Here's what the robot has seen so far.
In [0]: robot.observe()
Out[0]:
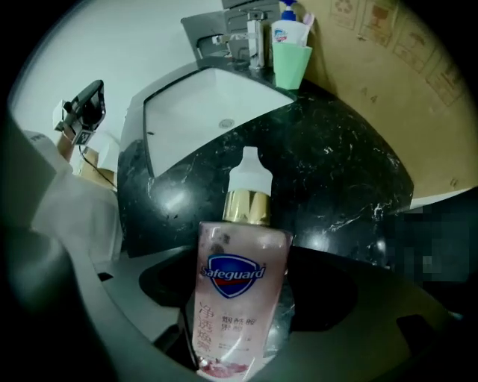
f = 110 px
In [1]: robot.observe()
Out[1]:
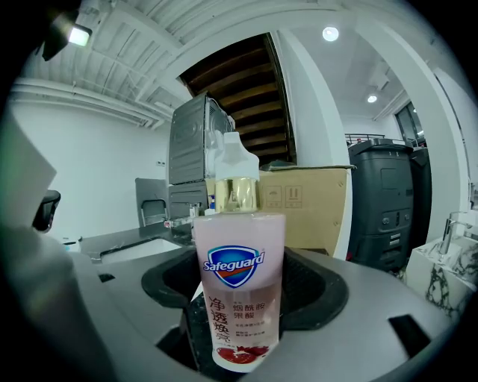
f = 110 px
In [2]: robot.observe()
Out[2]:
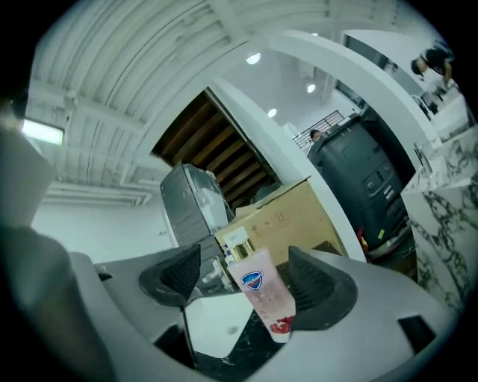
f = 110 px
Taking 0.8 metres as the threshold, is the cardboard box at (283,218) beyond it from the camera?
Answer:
no
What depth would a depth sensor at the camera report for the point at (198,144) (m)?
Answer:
About 1.695 metres from the camera.
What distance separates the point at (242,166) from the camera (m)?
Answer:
2.185 metres from the camera.
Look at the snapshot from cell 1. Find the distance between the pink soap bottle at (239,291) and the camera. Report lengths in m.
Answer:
That's 0.060 metres.
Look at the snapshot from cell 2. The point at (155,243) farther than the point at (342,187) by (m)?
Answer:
By about 1.254 metres.
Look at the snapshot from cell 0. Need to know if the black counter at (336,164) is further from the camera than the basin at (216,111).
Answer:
no
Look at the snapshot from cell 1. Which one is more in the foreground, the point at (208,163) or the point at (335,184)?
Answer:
It looks like the point at (335,184) is nearer.
